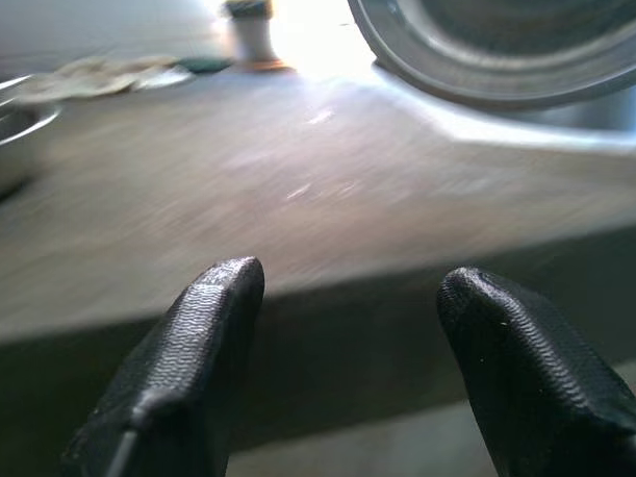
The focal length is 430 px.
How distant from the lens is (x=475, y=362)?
8.3 cm

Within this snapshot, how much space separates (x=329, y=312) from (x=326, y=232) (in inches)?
1.44

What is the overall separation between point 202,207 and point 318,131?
4.73 inches

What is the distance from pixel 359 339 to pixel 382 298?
0.017 metres

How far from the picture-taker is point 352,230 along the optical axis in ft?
0.519

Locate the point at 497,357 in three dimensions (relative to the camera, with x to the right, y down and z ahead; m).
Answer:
(0.031, 0.021, 0.074)

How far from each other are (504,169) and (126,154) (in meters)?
0.232

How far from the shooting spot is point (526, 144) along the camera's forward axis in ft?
0.694

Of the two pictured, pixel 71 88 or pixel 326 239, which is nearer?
pixel 326 239

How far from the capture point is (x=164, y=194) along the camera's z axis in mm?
210

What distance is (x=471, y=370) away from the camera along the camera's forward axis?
0.085 m

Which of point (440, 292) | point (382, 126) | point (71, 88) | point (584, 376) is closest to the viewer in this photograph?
point (584, 376)

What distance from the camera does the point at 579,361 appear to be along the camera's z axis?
0.062m

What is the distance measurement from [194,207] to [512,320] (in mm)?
152

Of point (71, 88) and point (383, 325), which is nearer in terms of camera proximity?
point (383, 325)

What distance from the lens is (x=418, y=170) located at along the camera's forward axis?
0.204 meters

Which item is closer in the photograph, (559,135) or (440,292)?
(440,292)

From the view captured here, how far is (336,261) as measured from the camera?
0.140 m

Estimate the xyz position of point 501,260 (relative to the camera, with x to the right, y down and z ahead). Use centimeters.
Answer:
(6.0, 0.7, 13.7)

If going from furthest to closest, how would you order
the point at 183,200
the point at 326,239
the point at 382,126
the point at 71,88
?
1. the point at 71,88
2. the point at 382,126
3. the point at 183,200
4. the point at 326,239

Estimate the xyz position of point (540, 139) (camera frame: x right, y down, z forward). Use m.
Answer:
(0.114, -0.051, 0.213)

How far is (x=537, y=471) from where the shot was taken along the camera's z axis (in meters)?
0.062

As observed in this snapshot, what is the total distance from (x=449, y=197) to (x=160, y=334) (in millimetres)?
136
